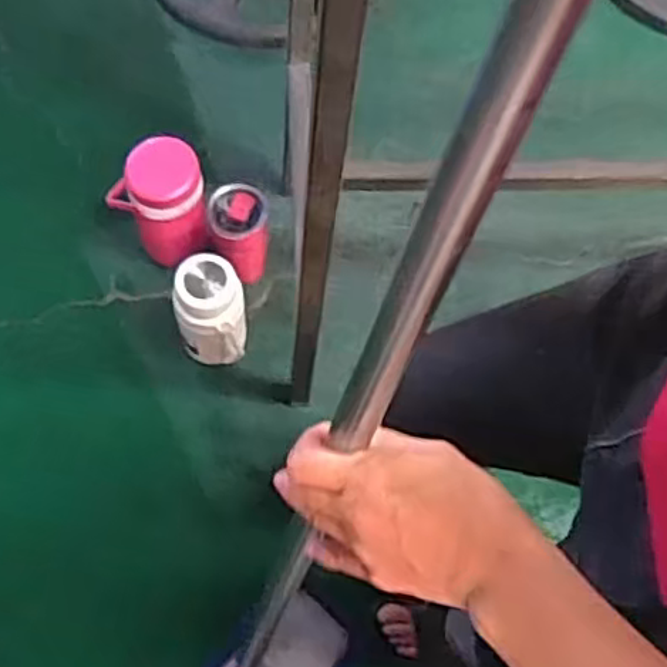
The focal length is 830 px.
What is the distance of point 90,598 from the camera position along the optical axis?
1126mm

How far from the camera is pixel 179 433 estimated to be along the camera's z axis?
1232 millimetres

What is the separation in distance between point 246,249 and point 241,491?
1.175 feet

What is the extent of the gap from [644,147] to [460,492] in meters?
1.401

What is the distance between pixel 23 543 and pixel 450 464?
91.4 cm

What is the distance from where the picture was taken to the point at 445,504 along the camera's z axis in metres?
0.395

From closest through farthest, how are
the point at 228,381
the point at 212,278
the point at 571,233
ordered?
the point at 212,278 → the point at 228,381 → the point at 571,233

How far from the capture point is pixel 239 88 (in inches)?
60.32

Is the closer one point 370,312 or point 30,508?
point 30,508

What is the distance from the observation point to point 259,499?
120.3cm

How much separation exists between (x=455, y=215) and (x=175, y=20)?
1407 mm

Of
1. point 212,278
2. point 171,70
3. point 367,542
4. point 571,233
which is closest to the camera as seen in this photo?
point 367,542

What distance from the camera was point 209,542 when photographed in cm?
117.5

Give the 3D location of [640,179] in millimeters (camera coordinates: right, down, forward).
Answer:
(391, -198, 1078)

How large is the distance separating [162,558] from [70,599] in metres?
0.131

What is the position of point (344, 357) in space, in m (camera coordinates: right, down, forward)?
(0.016, 0.036, 1.305)

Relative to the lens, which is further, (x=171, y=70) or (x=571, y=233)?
(x=171, y=70)

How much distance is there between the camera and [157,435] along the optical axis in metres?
1.228

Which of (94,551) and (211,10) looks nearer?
(94,551)

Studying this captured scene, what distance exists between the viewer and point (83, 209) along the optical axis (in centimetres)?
146.9

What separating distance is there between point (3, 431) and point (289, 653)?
51.8 centimetres

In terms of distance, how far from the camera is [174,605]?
3.732ft

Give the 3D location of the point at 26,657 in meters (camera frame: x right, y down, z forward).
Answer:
(-0.464, 0.487, 1.262)
